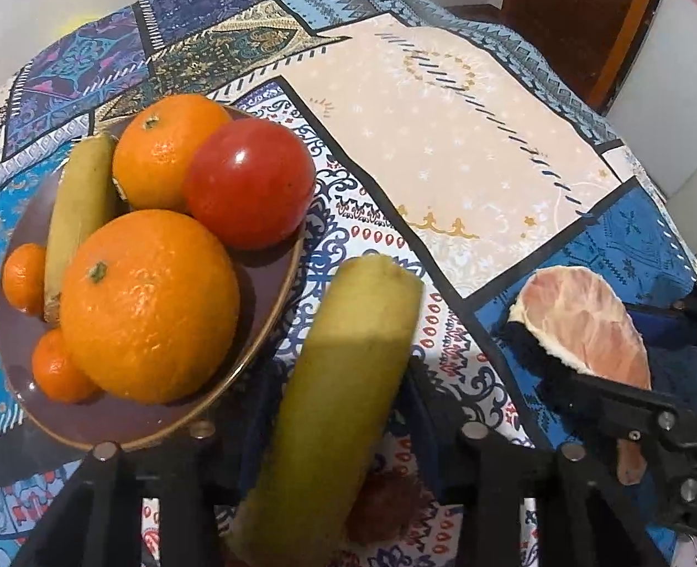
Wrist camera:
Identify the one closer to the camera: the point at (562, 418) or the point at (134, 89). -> point at (562, 418)
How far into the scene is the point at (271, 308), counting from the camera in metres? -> 0.118
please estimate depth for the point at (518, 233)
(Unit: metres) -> 0.154
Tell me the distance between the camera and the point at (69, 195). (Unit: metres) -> 0.121
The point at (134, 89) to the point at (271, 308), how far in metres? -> 0.310
